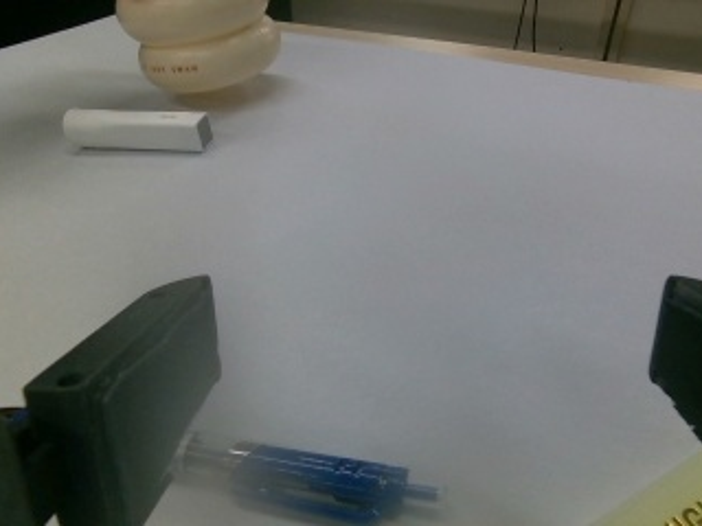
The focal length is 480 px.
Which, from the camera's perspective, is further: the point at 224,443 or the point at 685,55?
the point at 685,55

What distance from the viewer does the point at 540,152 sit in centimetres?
27.3

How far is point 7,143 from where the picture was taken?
1.118ft

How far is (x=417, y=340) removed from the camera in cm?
17.6

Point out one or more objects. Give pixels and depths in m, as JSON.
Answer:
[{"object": "yellow printed slip", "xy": [683, 498], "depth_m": 0.120}]

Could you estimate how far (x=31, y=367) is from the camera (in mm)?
184

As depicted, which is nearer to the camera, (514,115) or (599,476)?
(599,476)

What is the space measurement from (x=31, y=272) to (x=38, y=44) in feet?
1.401

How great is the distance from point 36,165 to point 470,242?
273 mm

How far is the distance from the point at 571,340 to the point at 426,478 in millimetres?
75

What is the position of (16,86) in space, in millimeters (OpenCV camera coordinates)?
(-287, -153, 433)

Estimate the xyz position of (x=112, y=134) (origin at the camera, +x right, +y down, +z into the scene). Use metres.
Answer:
(-0.146, -0.080, 0.307)

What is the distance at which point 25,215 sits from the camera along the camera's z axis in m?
0.268

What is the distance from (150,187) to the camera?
27.9cm

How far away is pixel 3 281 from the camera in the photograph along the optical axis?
226 millimetres

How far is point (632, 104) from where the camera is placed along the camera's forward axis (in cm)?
31.2

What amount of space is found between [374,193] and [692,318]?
0.188 m

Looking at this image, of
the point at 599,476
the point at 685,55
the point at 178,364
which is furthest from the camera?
the point at 685,55
